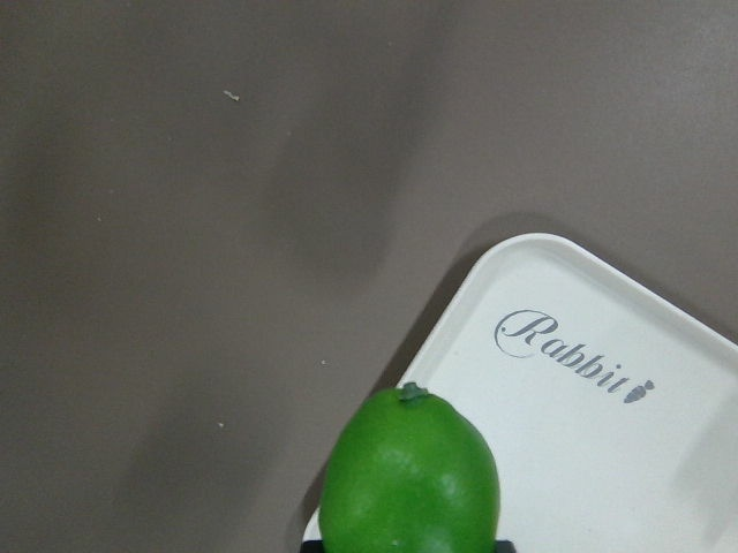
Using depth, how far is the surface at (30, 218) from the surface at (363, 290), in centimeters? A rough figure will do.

roughly 17 cm

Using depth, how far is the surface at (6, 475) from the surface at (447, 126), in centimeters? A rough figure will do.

roughly 29 cm

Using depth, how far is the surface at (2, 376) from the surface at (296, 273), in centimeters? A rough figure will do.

roughly 16 cm

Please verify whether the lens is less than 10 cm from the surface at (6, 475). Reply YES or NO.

NO

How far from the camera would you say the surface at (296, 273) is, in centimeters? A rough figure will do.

roughly 27 cm

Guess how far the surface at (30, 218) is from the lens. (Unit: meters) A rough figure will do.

roughly 0.26 m

